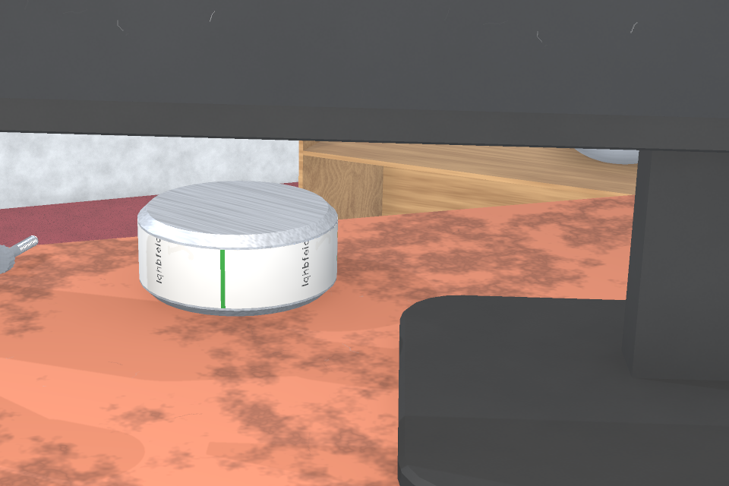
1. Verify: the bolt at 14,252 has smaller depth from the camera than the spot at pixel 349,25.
no
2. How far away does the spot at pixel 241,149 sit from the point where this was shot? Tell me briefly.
The spot at pixel 241,149 sits about 393.0 cm away.
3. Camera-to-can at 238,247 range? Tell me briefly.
Roughly 55.8 cm.
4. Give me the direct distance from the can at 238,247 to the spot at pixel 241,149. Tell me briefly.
339.5 cm or so.
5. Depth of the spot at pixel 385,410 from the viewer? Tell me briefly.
The depth is 49.2 cm.
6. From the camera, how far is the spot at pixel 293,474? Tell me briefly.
Depth: 44.6 cm.
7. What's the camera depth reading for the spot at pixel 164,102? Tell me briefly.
About 46.1 cm from the camera.
